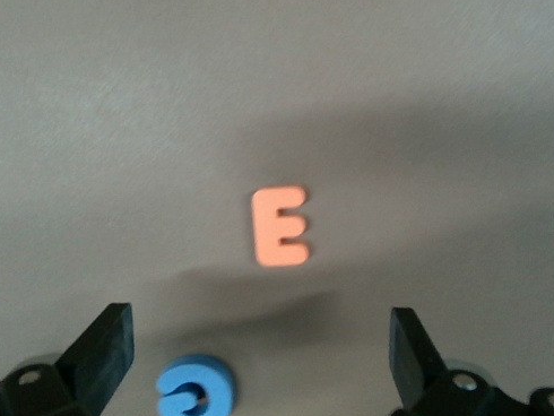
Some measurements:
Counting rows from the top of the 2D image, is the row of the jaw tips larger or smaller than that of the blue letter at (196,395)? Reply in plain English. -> The row number is smaller for the jaw tips.
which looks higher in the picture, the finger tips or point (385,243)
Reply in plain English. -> In the picture, point (385,243) appears higher than the finger tips.
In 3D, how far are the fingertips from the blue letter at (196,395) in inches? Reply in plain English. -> The gap between the jaw tips and the blue letter at (196,395) is about 2 inches.
